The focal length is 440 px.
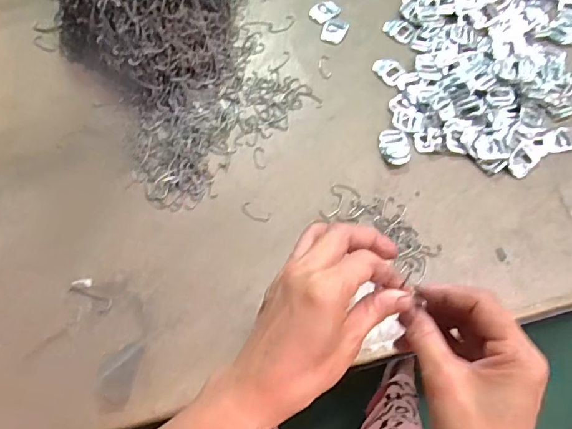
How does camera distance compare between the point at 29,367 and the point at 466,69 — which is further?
the point at 466,69

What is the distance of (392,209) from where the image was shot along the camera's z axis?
46.5 centimetres

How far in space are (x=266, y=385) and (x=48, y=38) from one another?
539mm

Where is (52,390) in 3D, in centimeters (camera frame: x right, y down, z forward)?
(-20.7, 15.6, 38.8)

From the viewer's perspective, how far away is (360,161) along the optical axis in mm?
488

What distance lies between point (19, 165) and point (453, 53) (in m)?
0.523

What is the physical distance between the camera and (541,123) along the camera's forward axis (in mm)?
504

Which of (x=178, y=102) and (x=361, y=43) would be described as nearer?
(x=178, y=102)

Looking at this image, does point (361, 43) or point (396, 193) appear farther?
point (361, 43)

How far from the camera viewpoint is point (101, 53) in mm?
499

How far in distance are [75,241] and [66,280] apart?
1.63 inches

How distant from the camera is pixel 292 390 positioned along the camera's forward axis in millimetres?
241

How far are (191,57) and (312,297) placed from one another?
37.9 cm

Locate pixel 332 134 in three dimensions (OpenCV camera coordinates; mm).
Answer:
(54, -92, 503)

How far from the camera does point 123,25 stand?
1.574 feet

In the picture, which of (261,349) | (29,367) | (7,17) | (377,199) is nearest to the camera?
(261,349)

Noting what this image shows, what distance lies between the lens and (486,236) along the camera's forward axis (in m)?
0.459

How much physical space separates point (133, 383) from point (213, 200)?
0.631 feet

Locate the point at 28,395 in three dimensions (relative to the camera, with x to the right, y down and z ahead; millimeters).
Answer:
(-228, 160, 388)

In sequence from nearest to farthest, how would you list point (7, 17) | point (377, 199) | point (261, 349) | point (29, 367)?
point (261, 349), point (29, 367), point (377, 199), point (7, 17)

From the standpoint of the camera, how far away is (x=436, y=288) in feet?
0.927

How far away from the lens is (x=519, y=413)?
0.788 ft

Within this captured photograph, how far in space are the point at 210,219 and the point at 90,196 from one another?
133 millimetres
